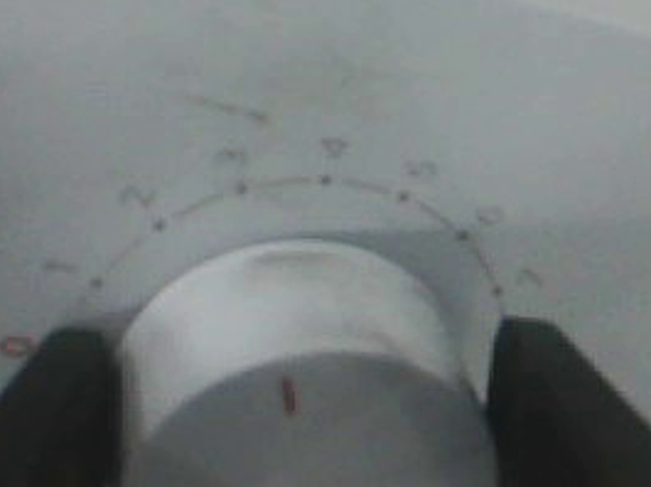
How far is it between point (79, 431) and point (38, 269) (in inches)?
0.70

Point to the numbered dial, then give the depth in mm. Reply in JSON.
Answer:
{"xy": [296, 458], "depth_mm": 103}

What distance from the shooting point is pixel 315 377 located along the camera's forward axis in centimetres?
10.1

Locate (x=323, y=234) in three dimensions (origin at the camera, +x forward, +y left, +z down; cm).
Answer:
(12.0, 0.0, -0.1)

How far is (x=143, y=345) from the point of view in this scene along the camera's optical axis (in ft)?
0.374

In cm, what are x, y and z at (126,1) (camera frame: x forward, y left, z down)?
(10.4, 1.7, -2.1)

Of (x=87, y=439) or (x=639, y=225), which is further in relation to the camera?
(x=639, y=225)

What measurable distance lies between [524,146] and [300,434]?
0.037m

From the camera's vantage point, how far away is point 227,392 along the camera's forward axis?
0.101 meters

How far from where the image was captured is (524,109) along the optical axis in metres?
0.118

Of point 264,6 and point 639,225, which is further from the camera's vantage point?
point 639,225

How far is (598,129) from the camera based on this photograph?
0.398 feet

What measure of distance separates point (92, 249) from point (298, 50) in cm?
2.7

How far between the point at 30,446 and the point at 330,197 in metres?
0.038

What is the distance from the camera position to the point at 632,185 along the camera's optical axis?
0.412 feet

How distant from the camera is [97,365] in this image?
0.369 feet

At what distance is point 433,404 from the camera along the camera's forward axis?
105 millimetres
